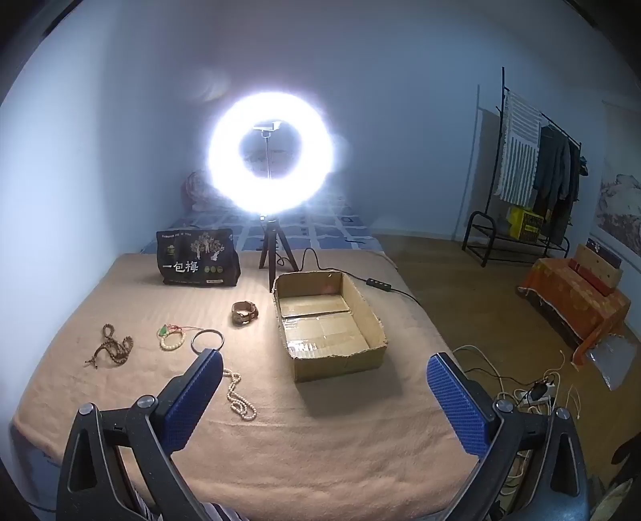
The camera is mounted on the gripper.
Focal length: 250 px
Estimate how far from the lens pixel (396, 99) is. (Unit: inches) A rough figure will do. approximately 58 inches
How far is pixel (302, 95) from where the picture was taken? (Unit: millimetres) approximately 1403 millimetres
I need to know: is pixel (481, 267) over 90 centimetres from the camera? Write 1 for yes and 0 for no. 1
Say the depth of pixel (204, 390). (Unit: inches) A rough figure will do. approximately 3 inches
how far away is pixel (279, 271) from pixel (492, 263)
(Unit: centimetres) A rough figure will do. approximately 187 centimetres
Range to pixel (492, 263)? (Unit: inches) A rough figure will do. approximately 68 inches
